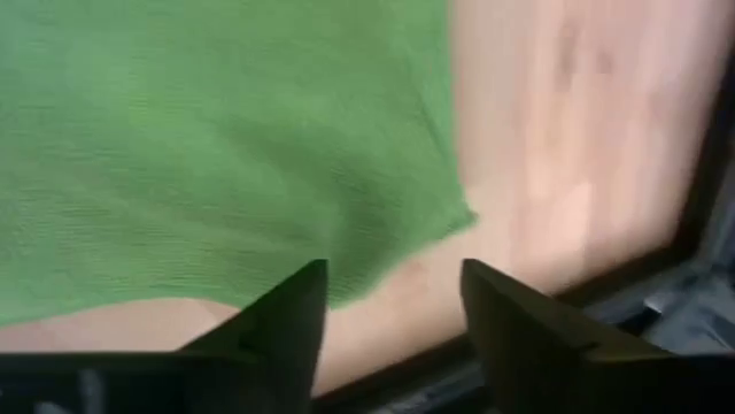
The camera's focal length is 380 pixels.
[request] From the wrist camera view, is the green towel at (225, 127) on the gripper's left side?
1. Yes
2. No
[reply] 1
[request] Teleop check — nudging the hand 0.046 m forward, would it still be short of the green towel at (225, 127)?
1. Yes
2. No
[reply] 2
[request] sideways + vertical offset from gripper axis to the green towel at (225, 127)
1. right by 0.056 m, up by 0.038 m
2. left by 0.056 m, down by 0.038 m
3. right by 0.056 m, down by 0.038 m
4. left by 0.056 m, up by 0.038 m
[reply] 4
